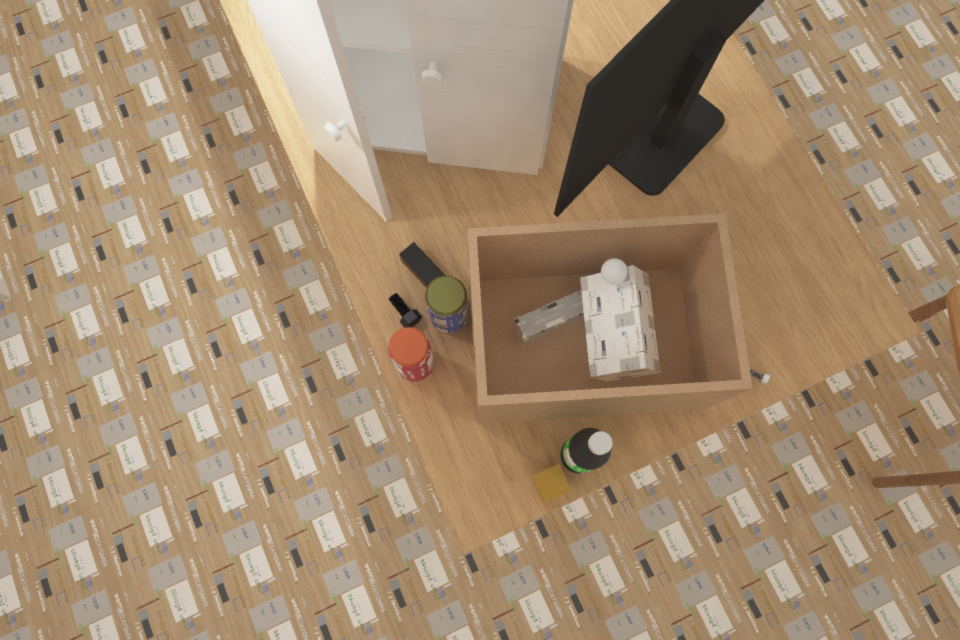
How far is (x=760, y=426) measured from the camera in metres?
1.995

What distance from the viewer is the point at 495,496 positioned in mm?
1208

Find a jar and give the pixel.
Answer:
(411, 354)

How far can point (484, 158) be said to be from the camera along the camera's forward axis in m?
1.308

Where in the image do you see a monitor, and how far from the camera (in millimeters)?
[643, 89], 1024 millimeters

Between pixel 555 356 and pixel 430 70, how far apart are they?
0.508 m

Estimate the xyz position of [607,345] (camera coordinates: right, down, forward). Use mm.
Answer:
(197, 39, 1150)

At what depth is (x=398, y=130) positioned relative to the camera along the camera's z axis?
135.6cm

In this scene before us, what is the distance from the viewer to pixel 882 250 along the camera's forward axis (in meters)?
2.120

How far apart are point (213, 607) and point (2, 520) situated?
0.603 m

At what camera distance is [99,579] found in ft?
6.216

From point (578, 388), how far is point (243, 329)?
1153mm

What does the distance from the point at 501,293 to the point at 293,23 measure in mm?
575

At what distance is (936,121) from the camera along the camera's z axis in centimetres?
222.1

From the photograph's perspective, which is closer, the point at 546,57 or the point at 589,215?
the point at 546,57

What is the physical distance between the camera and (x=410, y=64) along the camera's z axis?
1389 mm

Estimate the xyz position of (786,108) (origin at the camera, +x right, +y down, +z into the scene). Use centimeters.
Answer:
(91.7, -63.3, 223.0)

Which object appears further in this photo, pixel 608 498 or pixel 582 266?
pixel 608 498

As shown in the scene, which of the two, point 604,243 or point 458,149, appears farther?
point 458,149
